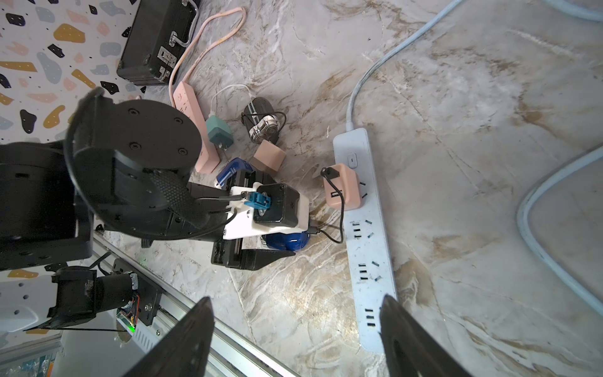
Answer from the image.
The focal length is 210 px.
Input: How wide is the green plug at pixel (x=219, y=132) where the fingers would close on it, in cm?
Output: 4.5 centimeters.
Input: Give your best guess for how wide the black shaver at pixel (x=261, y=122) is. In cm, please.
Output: 5.4 centimeters.
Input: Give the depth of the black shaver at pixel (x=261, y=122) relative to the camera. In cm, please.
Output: 33.6 centimeters.
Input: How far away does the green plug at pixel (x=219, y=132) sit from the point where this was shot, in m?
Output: 0.377 meters.
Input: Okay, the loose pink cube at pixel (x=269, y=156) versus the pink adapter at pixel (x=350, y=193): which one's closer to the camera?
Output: The pink adapter.
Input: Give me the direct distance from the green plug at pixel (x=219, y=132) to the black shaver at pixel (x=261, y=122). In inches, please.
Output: 3.6 inches.
